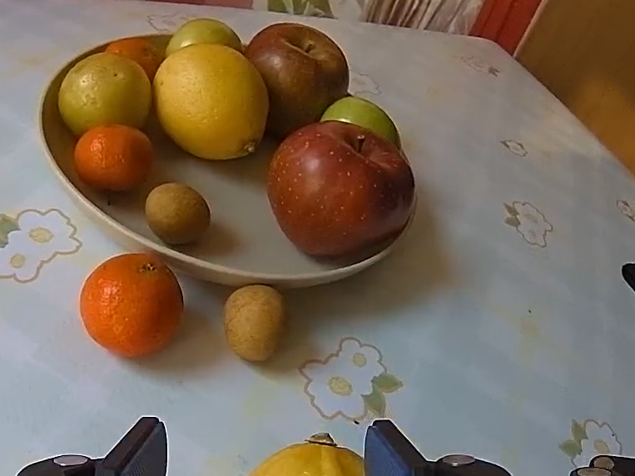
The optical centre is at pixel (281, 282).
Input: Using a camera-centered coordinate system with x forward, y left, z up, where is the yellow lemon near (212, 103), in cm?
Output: (28.1, 2.3, 8.4)
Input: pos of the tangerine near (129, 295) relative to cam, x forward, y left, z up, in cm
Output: (21.4, 4.6, -0.4)
